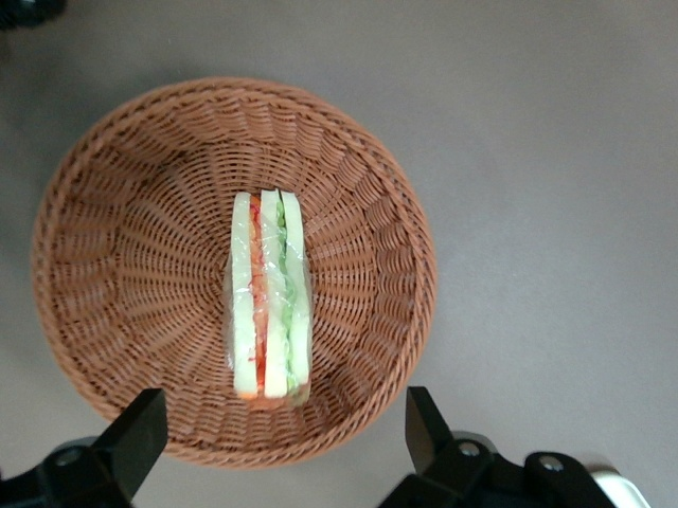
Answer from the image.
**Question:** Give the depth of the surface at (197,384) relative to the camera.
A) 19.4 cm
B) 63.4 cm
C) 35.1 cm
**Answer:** C

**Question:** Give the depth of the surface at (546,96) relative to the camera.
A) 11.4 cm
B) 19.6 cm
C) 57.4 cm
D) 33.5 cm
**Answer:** D

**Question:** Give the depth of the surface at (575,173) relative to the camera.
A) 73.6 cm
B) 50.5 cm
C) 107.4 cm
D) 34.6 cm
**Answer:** D

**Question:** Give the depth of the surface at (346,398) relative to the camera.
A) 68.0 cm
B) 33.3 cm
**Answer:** B

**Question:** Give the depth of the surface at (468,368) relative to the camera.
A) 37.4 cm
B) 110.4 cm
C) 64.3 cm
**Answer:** A

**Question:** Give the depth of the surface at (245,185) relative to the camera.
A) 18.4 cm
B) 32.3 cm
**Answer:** B

